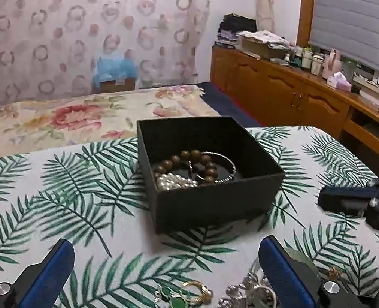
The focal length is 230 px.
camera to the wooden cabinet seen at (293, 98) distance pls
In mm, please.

1457 mm.

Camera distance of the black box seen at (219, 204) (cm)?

20.3 cm.

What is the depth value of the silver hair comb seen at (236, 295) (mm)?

147 mm.

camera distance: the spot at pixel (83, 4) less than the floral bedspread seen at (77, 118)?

No.

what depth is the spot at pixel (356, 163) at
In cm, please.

36.7 cm.

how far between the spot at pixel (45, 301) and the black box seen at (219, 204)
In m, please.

0.164 m.

